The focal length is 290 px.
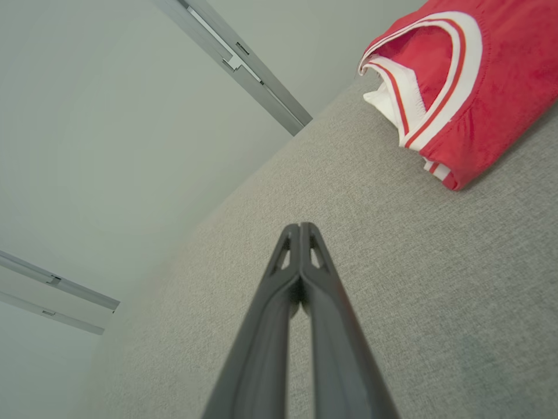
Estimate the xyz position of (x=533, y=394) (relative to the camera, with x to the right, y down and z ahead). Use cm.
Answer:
(11.0, 8.0, 11.5)

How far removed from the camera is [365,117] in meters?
0.306

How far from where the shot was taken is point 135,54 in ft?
1.654

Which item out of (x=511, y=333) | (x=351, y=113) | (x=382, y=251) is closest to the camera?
(x=511, y=333)

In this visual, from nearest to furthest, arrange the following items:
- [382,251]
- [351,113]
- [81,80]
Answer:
1. [382,251]
2. [351,113]
3. [81,80]

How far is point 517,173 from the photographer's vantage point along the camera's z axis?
0.527 feet

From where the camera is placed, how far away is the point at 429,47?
216 millimetres

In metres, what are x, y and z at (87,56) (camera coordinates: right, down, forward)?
(-0.335, -0.268, 0.499)

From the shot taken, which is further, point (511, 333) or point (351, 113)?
point (351, 113)

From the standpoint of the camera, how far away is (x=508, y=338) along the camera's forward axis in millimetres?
129

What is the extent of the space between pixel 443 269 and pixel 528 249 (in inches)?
1.65

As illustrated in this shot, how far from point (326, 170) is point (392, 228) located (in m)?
0.122

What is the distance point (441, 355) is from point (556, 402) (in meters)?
0.047

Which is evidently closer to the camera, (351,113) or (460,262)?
(460,262)

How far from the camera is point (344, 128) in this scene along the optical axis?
32.6cm

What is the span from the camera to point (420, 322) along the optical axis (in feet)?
0.521

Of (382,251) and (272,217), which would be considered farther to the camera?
(272,217)

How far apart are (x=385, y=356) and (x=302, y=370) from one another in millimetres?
64

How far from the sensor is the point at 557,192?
0.464ft

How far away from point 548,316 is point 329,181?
198 millimetres

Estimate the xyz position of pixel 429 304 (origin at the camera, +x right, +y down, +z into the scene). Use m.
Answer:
(0.086, 0.054, 0.159)

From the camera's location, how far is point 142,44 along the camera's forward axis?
0.499 metres

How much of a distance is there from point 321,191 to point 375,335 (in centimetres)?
15.2
